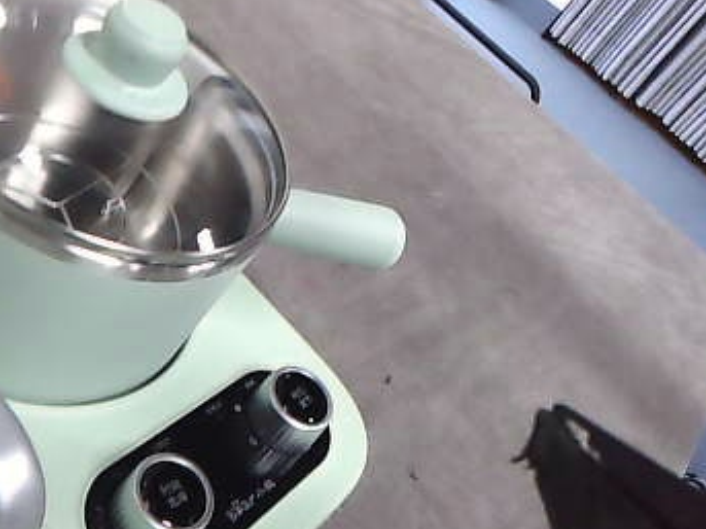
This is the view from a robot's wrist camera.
In the photo, the steamer at x=83, y=237 is found to the left of the gripper.
Projected onto the approach axis, the distance from the fingertips to the steamer at x=83, y=237 comes to 17.8 centimetres.
